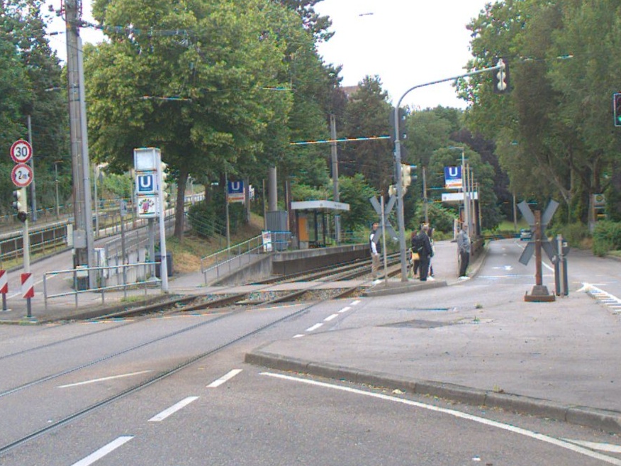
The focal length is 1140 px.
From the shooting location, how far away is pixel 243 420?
968 centimetres

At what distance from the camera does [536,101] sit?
64.3 meters

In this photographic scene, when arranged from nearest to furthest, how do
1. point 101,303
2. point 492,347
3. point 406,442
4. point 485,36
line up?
point 406,442, point 492,347, point 101,303, point 485,36

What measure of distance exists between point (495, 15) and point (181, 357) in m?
63.7

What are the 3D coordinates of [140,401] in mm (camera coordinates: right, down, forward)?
(-1654, 1557, 11057)

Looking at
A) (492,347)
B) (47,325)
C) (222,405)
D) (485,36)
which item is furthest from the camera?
(485,36)

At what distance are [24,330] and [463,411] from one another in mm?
14262

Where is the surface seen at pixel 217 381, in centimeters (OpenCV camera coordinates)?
(-102, 154, 1241)

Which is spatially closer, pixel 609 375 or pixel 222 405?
pixel 222 405

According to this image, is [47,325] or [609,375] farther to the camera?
[47,325]

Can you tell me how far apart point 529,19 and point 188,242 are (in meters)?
33.5

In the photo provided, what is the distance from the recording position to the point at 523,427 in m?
9.10

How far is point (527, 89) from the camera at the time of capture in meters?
62.8

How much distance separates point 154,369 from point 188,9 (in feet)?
116

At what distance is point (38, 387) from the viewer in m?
12.7

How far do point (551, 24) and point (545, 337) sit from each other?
1950 inches

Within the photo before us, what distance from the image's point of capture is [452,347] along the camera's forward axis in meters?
14.5

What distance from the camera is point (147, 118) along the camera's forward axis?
47820 millimetres

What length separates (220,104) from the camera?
46.5 meters

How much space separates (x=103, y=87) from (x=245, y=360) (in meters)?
33.6

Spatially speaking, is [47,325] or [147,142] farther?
[147,142]

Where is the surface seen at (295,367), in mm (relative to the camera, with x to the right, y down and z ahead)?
(-177, 1449, 13031)

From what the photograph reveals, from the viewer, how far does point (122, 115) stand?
4580 centimetres
